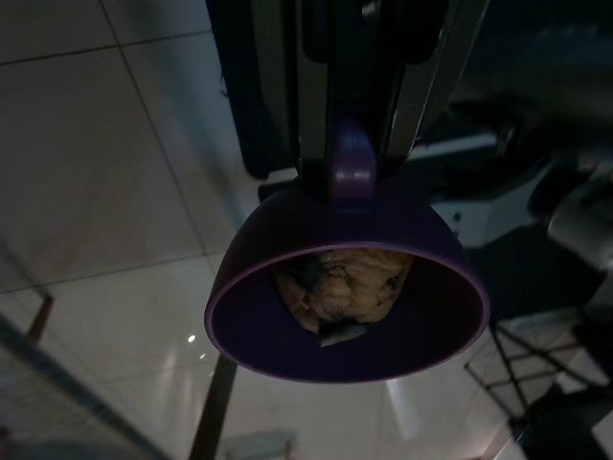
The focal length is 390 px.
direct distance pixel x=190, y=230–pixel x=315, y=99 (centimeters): 91
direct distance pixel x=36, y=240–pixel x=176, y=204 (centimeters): 35
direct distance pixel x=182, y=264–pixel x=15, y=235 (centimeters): 38
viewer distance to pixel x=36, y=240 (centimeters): 91
